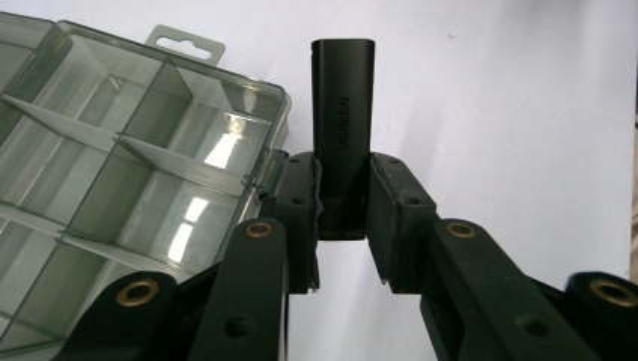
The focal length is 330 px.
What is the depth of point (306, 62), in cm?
21.0
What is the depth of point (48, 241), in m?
0.171
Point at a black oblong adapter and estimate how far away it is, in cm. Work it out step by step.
Position in the image: (343, 127)
Endpoints: (343, 39), (343, 239)
Size in the image = 239 - 39 = 200 px
Actual size ≈ 5.9 cm
Depth = focal length × actual size / size in the image = 330 × 5.9 / 200 = 9.7 cm
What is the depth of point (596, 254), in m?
0.172
